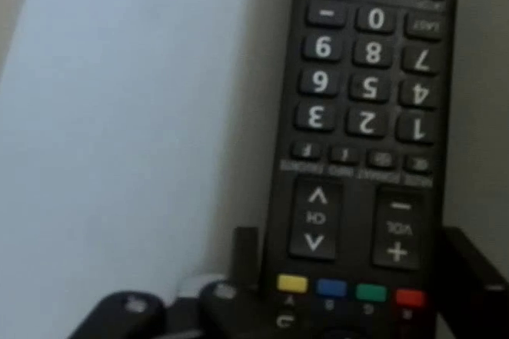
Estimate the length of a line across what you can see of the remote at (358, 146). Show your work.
Physical span: about 4.7 cm
Edge pixels: (276, 142), (445, 152)
Apparent span = sqrt((445 - 276)^2 + (152 - 142)^2) = 169 px
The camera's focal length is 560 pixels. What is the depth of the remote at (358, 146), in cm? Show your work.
Distance from the camera = focal length * physical span / apparent span = 560 * 4.7 / 169 = 15.6 cm
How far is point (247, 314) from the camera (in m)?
0.112
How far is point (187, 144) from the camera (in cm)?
18.8
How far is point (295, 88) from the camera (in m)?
0.161
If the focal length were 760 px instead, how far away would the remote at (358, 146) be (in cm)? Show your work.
Distance from the camera = focal length * physical span / apparent span = 760 * 4.7 / 169 = 21.1 cm
